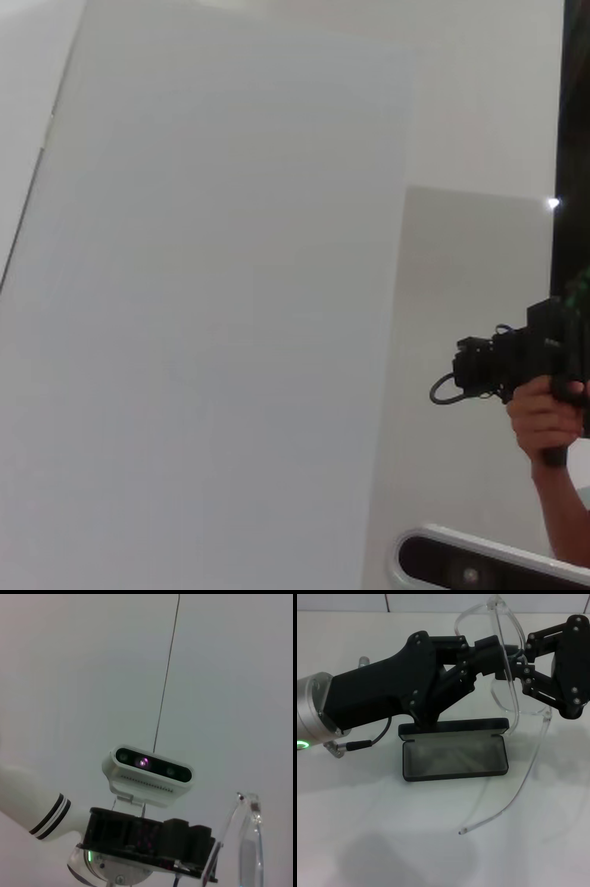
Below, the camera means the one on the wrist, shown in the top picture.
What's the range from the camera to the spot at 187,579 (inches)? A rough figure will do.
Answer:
33
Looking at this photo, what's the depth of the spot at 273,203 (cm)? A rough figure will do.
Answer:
97
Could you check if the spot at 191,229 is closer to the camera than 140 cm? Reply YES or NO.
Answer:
YES
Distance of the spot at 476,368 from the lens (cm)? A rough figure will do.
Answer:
114
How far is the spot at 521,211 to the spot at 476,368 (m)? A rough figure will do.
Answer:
1.04
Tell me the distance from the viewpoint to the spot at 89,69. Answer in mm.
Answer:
1017
